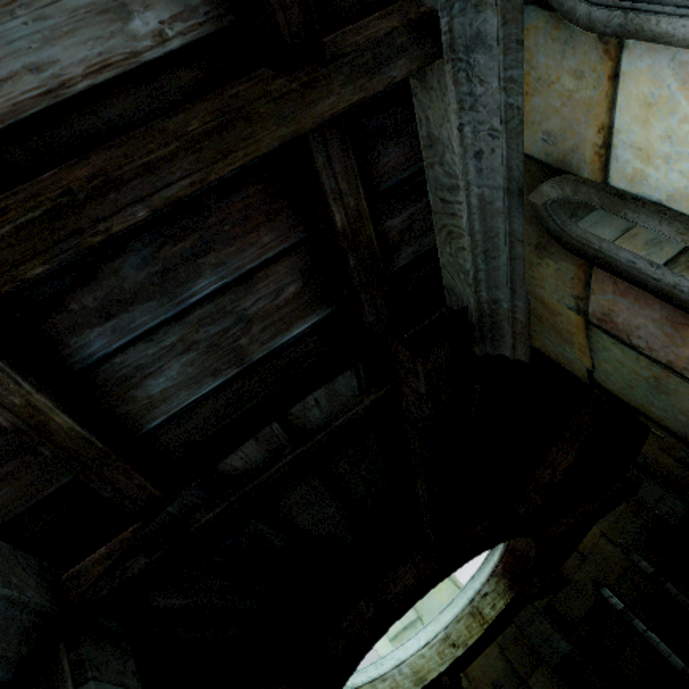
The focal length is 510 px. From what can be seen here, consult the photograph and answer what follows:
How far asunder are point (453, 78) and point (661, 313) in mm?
1387

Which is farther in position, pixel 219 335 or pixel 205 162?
pixel 219 335

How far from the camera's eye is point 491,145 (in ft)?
7.98

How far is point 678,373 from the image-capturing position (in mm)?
2253

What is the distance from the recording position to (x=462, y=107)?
7.67ft

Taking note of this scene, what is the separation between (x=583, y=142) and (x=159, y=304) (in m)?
1.98

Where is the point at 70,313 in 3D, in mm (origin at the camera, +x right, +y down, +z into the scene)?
(-1146, -129, 2252)

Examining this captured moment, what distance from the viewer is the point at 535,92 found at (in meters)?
2.09

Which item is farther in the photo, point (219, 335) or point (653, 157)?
point (219, 335)

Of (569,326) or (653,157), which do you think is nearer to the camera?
(653,157)

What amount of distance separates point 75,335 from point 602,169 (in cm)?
234

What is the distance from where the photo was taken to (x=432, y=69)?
7.54ft

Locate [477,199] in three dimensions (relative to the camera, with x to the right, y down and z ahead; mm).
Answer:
(713, -769, 2666)

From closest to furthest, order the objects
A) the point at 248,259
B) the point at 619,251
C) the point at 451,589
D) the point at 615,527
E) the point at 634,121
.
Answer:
the point at 634,121 < the point at 619,251 < the point at 248,259 < the point at 615,527 < the point at 451,589

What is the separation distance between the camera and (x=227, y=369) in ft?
9.35

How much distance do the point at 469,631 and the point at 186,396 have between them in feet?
21.7

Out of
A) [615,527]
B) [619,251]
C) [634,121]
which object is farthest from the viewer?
[615,527]

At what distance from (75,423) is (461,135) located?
7.18 feet

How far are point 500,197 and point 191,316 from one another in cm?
168

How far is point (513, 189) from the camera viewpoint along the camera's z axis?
2529 mm

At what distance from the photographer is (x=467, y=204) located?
2698mm

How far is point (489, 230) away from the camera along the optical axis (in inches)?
110

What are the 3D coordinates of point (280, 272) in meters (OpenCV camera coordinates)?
(-0.32, -0.37, 2.69)
